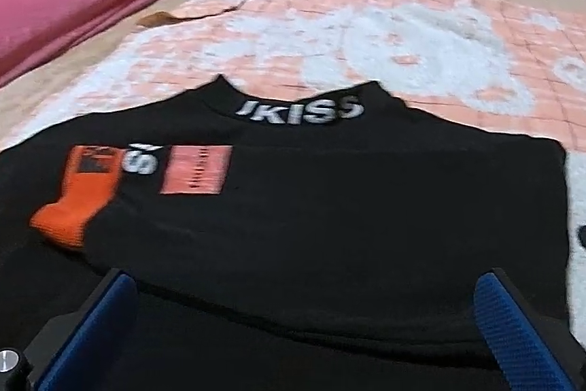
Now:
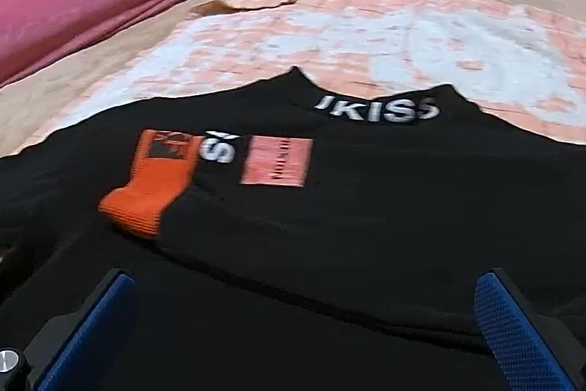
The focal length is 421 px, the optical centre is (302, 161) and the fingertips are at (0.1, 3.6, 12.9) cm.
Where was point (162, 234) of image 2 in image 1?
[88, 246]
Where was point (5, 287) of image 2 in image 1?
out of view
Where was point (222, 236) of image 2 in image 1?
[137, 246]
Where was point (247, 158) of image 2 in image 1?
[167, 168]
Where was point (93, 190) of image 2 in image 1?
[29, 206]
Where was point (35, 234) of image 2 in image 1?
out of view
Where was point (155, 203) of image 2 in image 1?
[81, 217]
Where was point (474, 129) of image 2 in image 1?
[397, 125]
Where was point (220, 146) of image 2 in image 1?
[142, 158]
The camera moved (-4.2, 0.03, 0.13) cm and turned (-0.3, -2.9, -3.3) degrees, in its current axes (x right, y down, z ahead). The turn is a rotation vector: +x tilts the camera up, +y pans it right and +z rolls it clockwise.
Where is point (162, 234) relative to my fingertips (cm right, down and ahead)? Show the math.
Match in image 1: (88, 246)
Lens distortion: too large to triangulate
Estimated depth ≈ 23.6 cm
Right of the camera ≈ -8.2 cm
Down from the camera ≈ 4.3 cm
From the fingertips = (right, down, depth) - fingertips = (-8.2, 4.3, 23.6) - (0.1, 3.6, 12.9) = (-8.3, 0.7, 10.7) cm
Between the fingers? no
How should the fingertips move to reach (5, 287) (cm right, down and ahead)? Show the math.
Match in image 1: out of view, so can't triangulate
Estimated depth ≈ 20.5 cm
Right of the camera ≈ -18.4 cm
Down from the camera ≈ 7.9 cm
From the fingertips = (right, down, depth) - fingertips = (-18.4, 7.9, 20.5) - (0.1, 3.6, 12.9) = (-18.5, 4.3, 7.6) cm
Between the fingers? no
